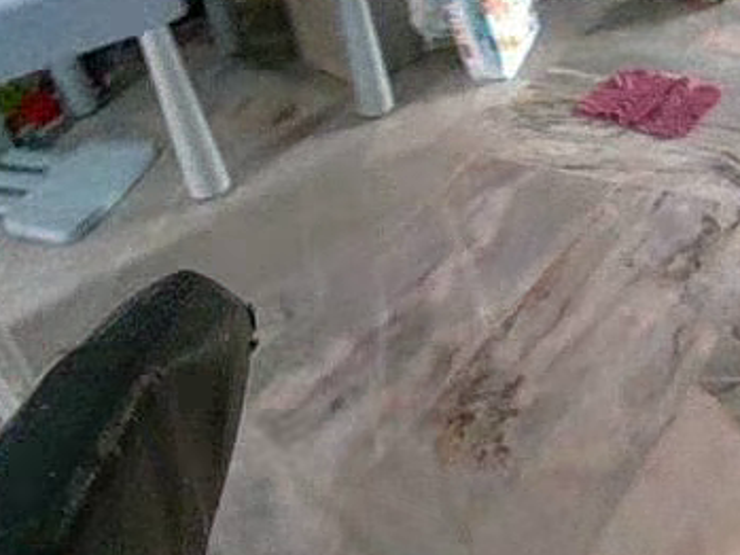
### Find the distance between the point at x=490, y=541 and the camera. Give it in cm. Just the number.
99.4

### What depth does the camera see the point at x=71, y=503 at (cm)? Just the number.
6.3

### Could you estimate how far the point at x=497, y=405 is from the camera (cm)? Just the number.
115.8

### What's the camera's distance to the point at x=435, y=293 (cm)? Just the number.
137.1

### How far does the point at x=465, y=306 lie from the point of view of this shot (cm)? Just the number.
133.4

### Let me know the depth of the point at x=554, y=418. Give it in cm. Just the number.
112.0

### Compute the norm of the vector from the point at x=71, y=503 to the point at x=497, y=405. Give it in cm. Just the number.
112.3

